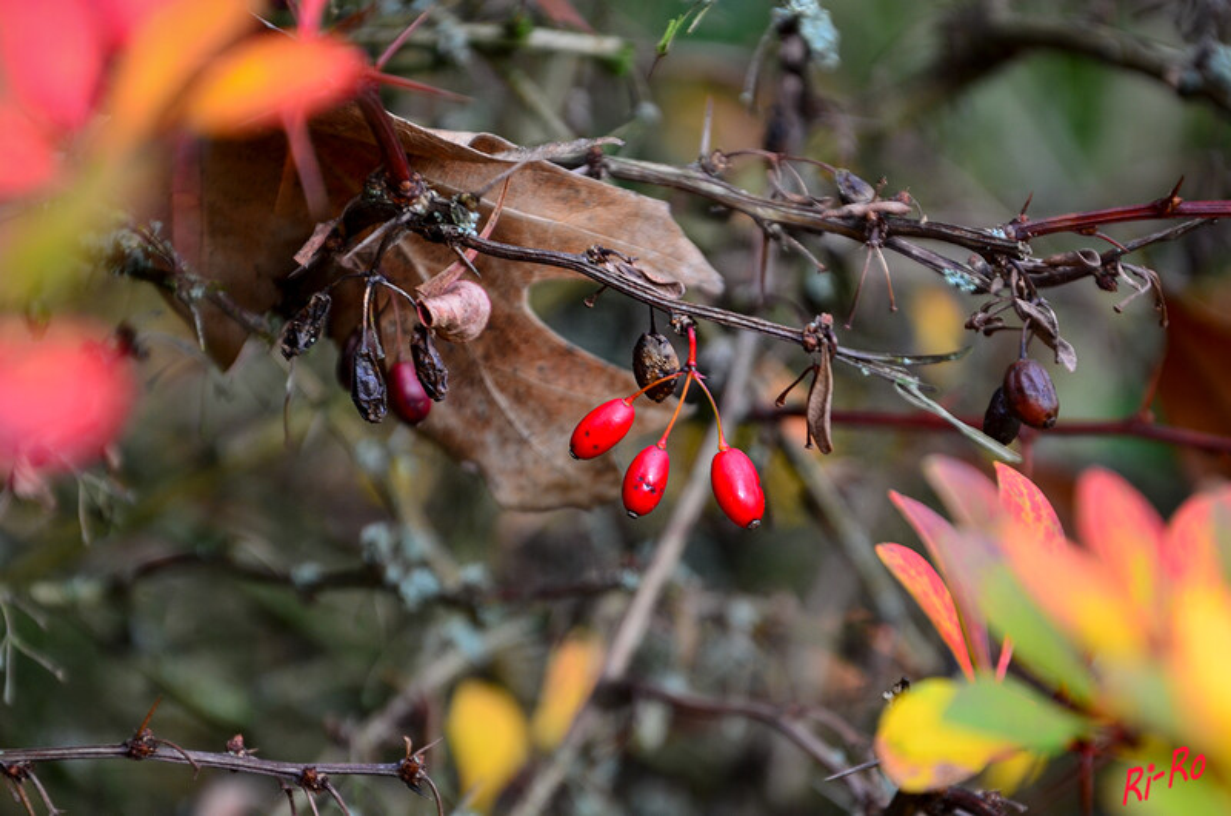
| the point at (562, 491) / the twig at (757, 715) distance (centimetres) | 7.2 |
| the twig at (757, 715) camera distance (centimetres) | 30.5 |
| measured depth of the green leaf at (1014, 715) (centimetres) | 17.4 |
